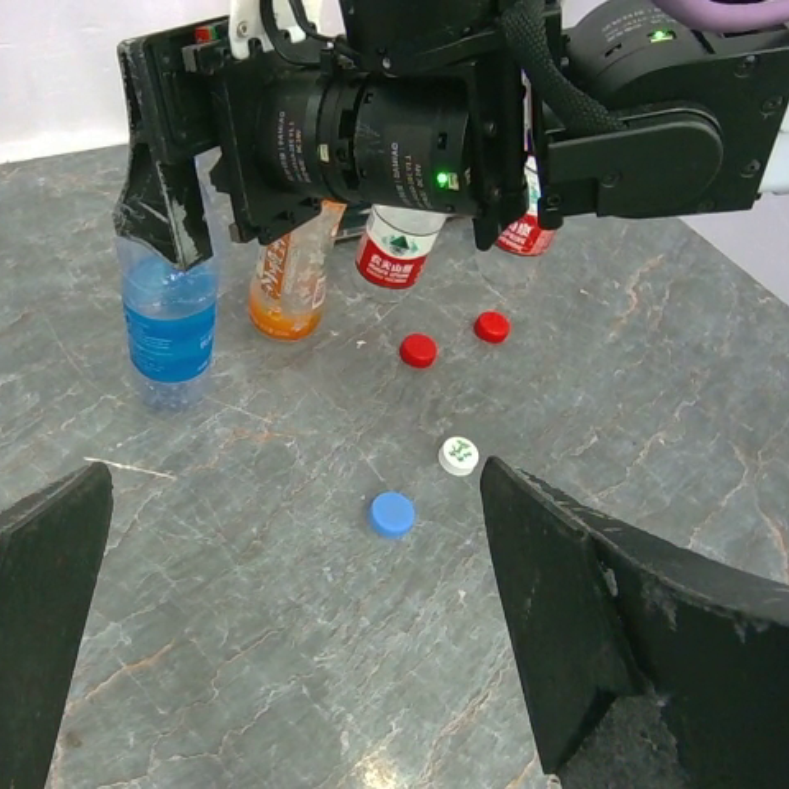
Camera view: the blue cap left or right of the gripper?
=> right
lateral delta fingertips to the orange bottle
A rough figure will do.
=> left by 1 cm
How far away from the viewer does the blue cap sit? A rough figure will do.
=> 46 cm
